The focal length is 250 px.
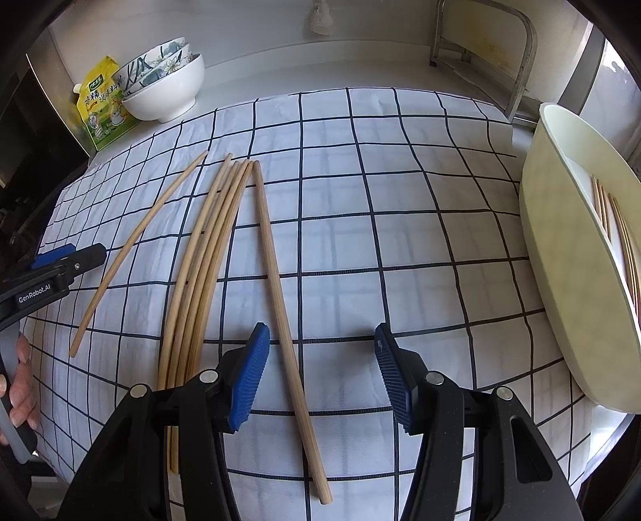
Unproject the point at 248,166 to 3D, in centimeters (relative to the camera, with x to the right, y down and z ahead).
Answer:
(-6.0, -8.8, 18.2)

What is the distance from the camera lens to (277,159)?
18.7 cm

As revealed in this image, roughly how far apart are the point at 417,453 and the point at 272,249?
0.477ft

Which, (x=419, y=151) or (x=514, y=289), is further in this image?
(x=419, y=151)

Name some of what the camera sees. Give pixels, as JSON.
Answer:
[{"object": "cream tray", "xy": [561, 256]}]

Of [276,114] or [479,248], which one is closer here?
[479,248]

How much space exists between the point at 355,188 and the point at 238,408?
0.498 feet

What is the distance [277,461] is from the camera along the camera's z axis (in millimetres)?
100

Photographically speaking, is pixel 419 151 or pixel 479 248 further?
pixel 419 151

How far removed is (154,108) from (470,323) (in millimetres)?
414

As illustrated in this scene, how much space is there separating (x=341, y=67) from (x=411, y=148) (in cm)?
23.7

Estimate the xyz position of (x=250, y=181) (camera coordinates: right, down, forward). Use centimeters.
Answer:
(-5.6, -7.2, 17.8)

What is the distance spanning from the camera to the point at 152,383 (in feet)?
0.392

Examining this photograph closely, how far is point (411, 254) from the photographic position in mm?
142

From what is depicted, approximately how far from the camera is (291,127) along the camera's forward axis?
201 millimetres

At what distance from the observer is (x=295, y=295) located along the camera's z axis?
0.138m

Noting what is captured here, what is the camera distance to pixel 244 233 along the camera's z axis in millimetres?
158

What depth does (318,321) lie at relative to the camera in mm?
131
